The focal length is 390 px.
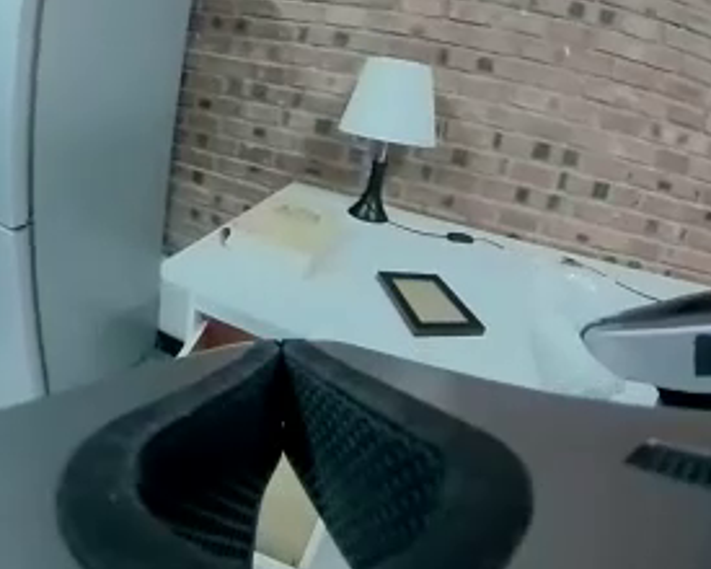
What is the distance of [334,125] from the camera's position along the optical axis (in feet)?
3.18

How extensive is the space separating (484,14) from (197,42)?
2.604 ft

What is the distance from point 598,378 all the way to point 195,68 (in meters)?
1.17

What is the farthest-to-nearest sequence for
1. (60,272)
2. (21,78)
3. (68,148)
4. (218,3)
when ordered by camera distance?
(218,3)
(60,272)
(68,148)
(21,78)

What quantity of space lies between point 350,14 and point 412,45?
18.0 cm

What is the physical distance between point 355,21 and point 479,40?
315 millimetres

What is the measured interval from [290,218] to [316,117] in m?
0.43

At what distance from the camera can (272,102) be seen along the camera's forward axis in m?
0.96

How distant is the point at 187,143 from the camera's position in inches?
41.21

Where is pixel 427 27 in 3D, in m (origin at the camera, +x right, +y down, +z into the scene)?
(0.204, -0.608, 0.824)

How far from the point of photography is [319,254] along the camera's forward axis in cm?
63.5

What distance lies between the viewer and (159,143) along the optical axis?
925mm

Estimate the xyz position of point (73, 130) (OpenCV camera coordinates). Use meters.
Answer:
(-0.561, -0.281, 0.607)

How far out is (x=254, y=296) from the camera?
0.54m

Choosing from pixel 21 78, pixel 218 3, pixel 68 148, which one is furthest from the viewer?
pixel 218 3

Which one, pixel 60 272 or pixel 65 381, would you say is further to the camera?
pixel 65 381

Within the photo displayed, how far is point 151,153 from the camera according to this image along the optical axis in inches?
35.79

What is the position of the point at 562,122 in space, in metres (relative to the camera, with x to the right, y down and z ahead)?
(0.528, -0.364, 0.889)

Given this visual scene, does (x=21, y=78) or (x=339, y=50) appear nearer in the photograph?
(x=21, y=78)

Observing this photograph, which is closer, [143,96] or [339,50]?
[143,96]

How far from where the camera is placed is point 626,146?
888 mm

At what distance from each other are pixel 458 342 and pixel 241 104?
0.84 m

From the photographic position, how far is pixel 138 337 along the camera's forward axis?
119.9cm
